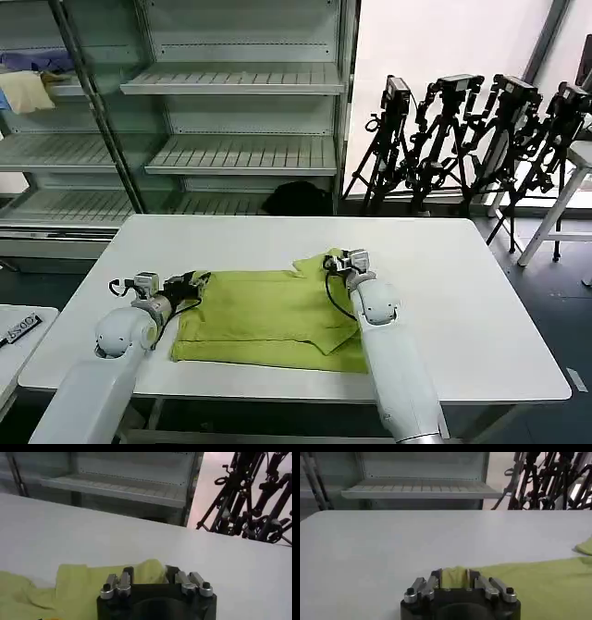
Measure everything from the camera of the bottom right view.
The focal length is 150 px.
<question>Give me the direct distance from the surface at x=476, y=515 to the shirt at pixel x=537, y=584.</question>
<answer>About 25.3 centimeters apart.</answer>
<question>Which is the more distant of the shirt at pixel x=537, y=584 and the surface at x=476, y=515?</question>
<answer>It's the surface at x=476, y=515.</answer>
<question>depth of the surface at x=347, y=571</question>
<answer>Its depth is about 22.1 centimeters.</answer>
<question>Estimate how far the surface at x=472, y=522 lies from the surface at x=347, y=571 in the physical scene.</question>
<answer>Roughly 29.0 centimeters in a straight line.</answer>
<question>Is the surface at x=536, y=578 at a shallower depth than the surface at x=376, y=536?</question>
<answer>Yes.</answer>
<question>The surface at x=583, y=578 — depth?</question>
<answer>Somewhere near 23.3 centimeters.</answer>
